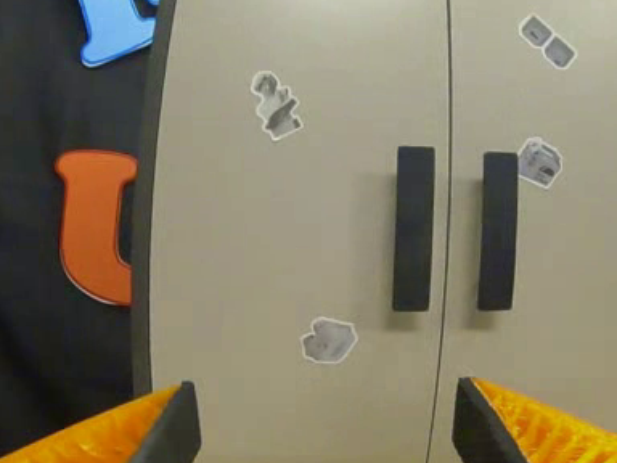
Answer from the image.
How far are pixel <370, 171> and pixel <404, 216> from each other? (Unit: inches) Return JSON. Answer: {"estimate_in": 2.1}
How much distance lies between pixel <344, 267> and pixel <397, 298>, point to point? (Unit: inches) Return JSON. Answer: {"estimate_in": 2.0}
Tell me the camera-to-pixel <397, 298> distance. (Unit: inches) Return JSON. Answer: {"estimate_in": 15.1}
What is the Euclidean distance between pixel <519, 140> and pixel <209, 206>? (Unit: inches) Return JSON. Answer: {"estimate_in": 10.4}
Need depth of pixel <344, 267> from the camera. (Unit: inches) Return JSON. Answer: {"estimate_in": 16.0}
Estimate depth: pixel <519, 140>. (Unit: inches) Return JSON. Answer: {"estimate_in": 15.8}
